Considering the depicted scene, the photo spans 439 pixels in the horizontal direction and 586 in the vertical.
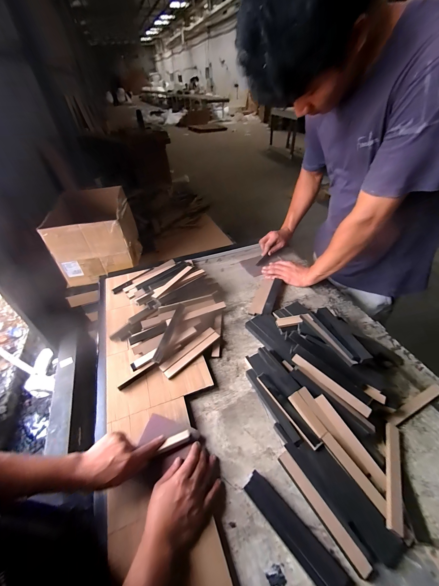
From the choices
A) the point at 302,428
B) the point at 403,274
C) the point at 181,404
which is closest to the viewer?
the point at 302,428

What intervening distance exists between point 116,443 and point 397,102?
806 mm

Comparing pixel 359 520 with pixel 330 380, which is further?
pixel 330 380

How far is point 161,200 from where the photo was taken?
1899mm

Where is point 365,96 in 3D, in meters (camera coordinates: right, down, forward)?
(0.310, -0.416, 0.490)

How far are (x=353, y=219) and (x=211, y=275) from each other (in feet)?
1.640

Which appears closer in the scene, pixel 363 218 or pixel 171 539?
pixel 171 539

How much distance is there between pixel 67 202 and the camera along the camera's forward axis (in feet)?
4.593

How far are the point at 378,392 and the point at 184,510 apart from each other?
0.430 meters

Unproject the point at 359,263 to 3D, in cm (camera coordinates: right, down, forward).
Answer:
(46.6, -10.0, 77.2)

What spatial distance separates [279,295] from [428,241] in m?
0.421

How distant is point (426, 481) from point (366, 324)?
1.223 feet

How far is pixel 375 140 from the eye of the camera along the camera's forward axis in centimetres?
50.2

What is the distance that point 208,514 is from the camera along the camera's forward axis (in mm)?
385

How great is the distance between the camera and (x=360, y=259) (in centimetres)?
76.5

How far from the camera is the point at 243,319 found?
0.718 meters

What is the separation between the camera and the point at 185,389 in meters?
0.545

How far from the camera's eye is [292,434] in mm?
472

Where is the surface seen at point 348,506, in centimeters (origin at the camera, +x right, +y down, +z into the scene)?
(21.4, 35.5, 38.5)

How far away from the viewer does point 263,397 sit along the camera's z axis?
535 millimetres

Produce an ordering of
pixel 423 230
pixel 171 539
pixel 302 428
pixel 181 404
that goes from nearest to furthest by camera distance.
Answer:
pixel 171 539 < pixel 302 428 < pixel 181 404 < pixel 423 230

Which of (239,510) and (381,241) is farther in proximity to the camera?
(381,241)

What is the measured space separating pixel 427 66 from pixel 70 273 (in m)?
1.418
